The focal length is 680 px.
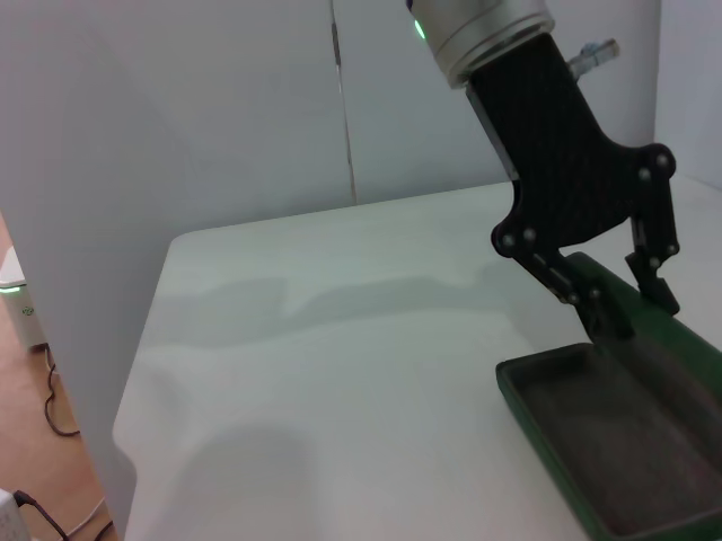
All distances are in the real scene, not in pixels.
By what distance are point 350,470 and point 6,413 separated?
1865 millimetres

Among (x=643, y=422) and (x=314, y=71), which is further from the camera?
(x=314, y=71)

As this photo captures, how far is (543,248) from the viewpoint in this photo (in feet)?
1.16

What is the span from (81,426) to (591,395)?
719 millimetres

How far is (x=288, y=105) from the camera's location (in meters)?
0.77

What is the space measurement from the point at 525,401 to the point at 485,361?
8.2 centimetres

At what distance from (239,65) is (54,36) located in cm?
18.5

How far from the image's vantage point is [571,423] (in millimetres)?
398

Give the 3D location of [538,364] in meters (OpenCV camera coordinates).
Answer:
(0.110, 0.059, 0.442)

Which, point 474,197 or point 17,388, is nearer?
point 474,197

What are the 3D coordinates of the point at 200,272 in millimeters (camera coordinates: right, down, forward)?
(-169, -1, 688)

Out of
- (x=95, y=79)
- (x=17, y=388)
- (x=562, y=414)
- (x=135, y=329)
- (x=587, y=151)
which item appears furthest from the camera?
(x=17, y=388)

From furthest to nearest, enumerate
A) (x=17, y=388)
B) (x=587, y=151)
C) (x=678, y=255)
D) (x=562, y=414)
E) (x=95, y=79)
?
(x=17, y=388)
(x=95, y=79)
(x=678, y=255)
(x=562, y=414)
(x=587, y=151)

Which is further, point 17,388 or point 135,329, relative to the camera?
point 17,388

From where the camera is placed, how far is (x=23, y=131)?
2.406 feet

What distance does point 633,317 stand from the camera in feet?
1.31

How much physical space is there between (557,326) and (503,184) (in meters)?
0.35

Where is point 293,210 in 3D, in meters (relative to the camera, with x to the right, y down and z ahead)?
(-0.090, -0.076, 0.823)

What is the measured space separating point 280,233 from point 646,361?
1.525 feet

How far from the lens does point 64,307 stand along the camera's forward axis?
0.83 meters

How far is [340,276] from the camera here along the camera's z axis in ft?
2.14

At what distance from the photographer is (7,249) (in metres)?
2.47

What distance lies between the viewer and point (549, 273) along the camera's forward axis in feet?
1.19
